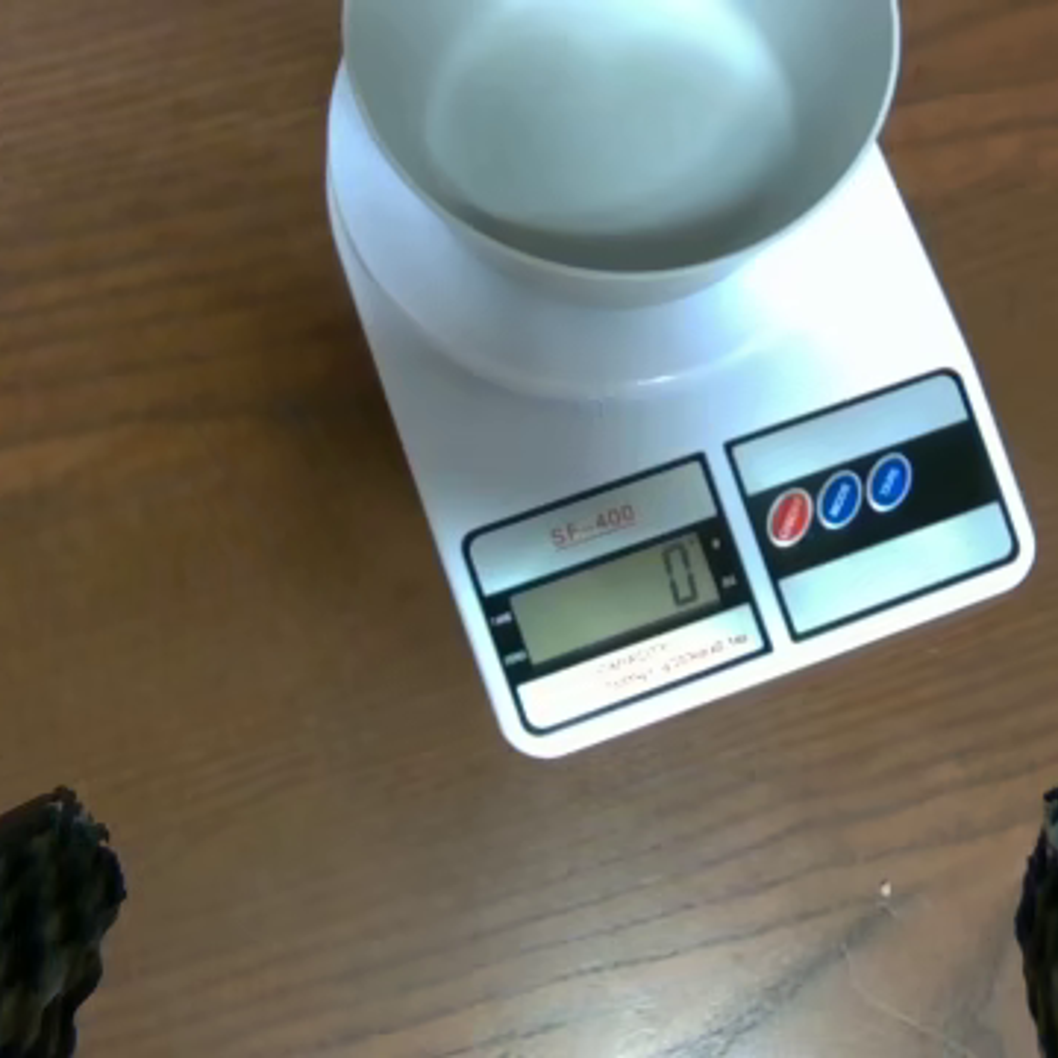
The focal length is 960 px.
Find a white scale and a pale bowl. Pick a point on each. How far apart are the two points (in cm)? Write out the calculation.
White scale: at (839, 336), depth ≈ 25.6 cm
Pale bowl: at (621, 133), depth ≈ 24.5 cm
Gap across the image ≈ 7.7 cm
Depth gap = 25.6 − 24.5 = 1.1 cm
Distance = √(gap across the image² + depth gap²) = √(7.7² + 1.1²) = 7.8 cm
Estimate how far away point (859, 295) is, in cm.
25.8
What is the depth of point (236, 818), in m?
0.252
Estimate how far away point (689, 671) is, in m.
0.247
